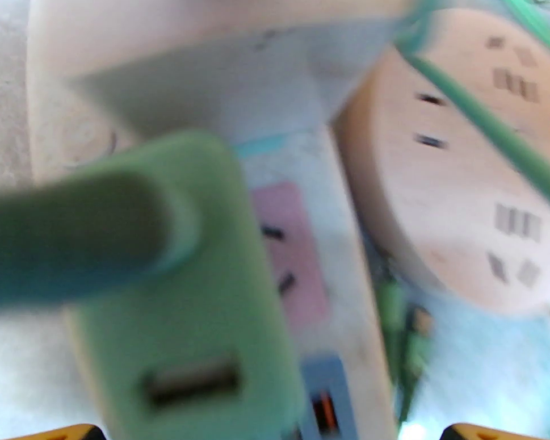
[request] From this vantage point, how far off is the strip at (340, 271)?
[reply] 9.0 centimeters
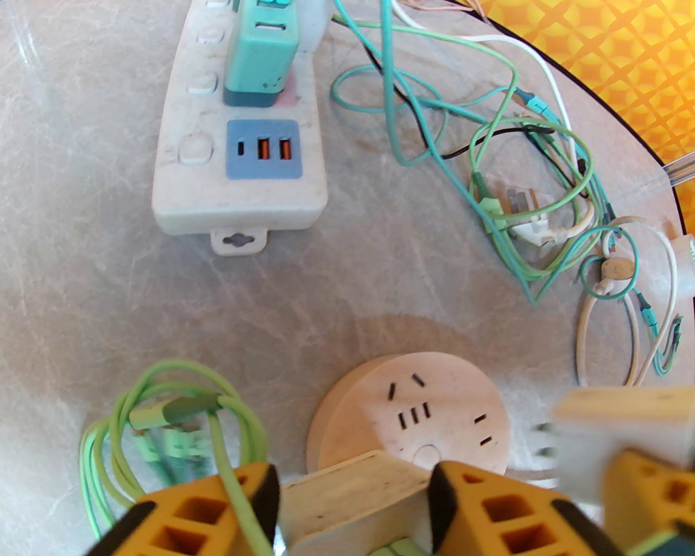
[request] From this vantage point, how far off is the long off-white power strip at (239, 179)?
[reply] 14.4 centimeters
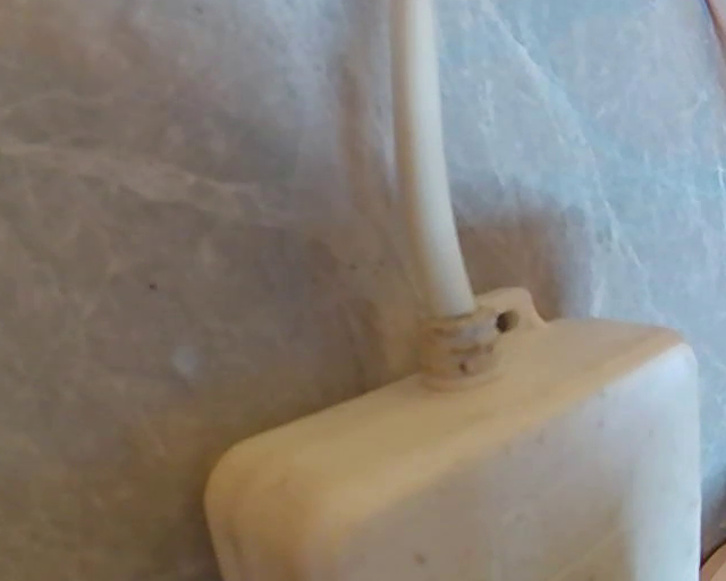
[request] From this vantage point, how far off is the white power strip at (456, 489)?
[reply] 8.8 centimeters
